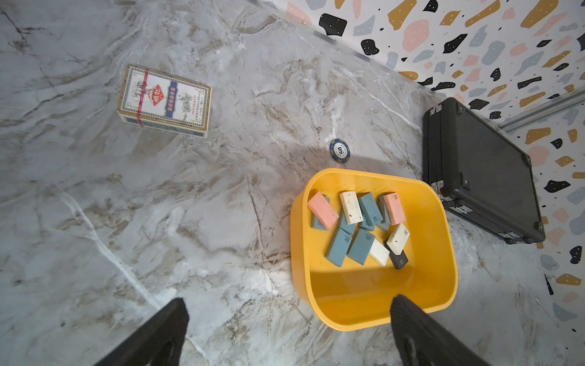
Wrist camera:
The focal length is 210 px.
Query: Loading items starting from the right side of the image, is the poker chip at 339,150 loaded before or after the card pack?
Result: before
Query: Using column numbers that increase to the right, is the column of the card pack the bigger number compared with the poker chip at 339,150?
Result: no
